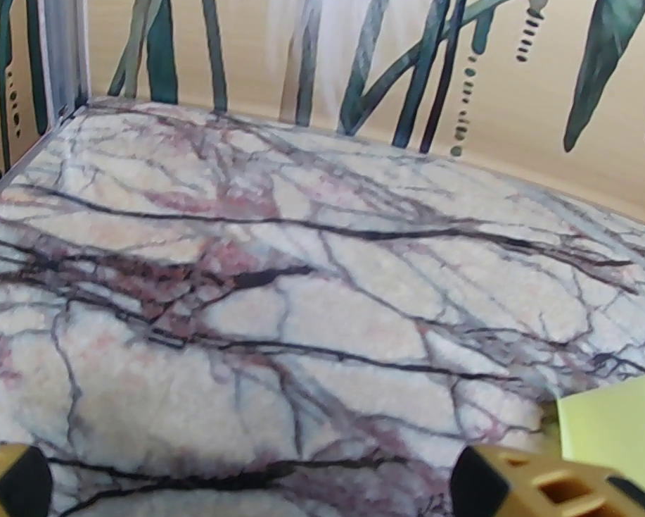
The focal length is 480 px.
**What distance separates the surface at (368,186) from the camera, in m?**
That's 0.356 m.

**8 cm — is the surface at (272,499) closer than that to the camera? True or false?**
false

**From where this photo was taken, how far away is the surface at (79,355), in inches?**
It's 8.0 in away.

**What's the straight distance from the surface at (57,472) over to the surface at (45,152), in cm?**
That's roughly 25.9 cm.

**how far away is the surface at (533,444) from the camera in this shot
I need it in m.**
Roughly 0.218 m from the viewpoint.

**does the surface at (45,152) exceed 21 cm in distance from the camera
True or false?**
true

